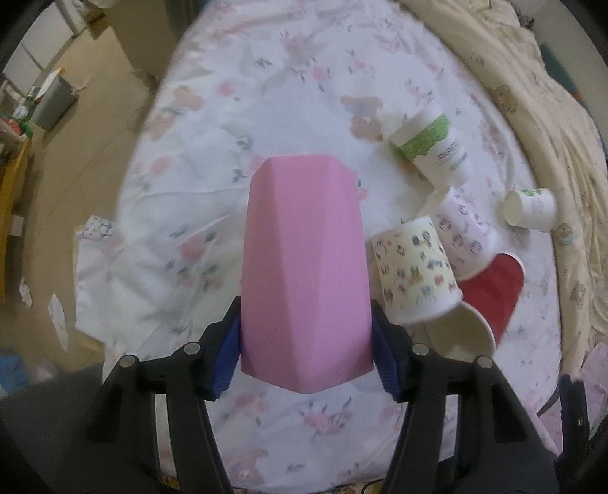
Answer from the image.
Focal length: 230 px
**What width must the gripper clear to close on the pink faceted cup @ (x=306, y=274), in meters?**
Roughly 0.054m

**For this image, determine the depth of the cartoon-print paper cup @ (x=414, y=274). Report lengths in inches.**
Roughly 6.0in

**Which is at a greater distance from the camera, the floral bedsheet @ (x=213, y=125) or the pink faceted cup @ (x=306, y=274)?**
The floral bedsheet

